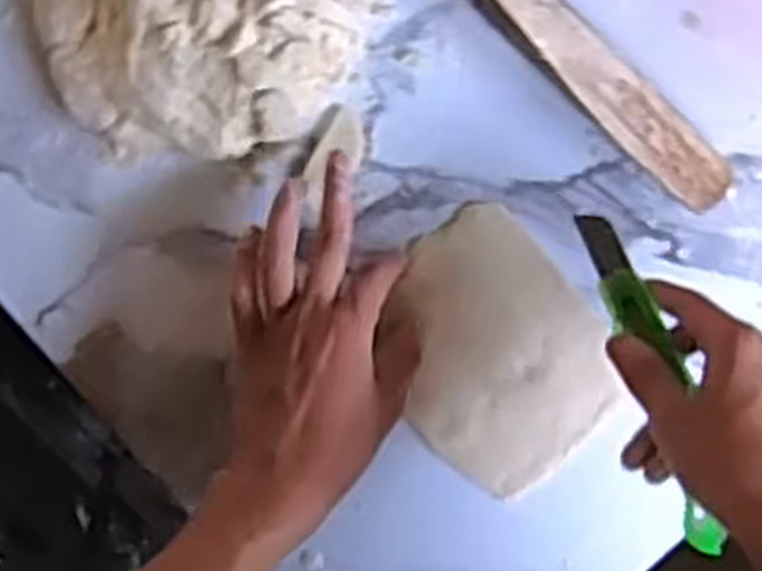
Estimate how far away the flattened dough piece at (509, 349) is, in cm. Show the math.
Opposite edges: (411, 248), (601, 424)
Physical span ≈ 14.2 cm
Apparent span = √((601 − 411)² + (424 − 248)²) = 259 px
Focal length ≈ 1200 px
Distance from the camera = focal length × physical span / apparent span = 1200 × 14.2 / 259 = 65.8 cm
